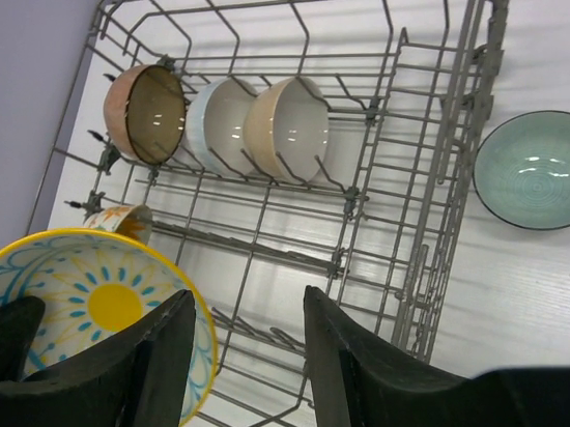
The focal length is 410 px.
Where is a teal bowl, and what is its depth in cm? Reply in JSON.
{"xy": [536, 168], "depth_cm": 39.3}
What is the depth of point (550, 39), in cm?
42.4
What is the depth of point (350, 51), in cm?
51.4
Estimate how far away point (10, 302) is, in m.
0.209
